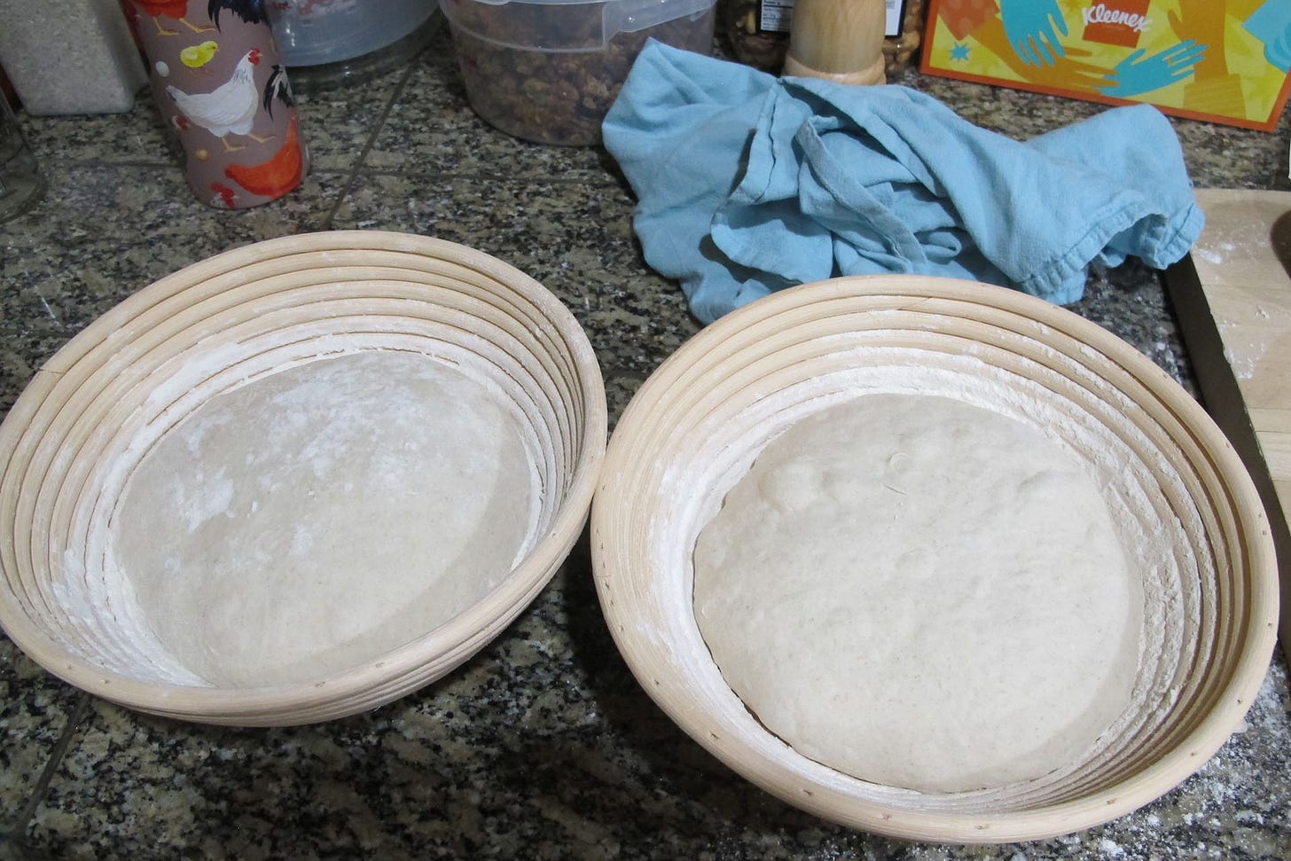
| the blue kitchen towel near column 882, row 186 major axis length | 10.8 in |
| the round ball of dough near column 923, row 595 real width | 6.4 in |
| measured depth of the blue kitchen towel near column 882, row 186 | 22.6 in |
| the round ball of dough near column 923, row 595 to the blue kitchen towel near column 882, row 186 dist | 8.4 in |
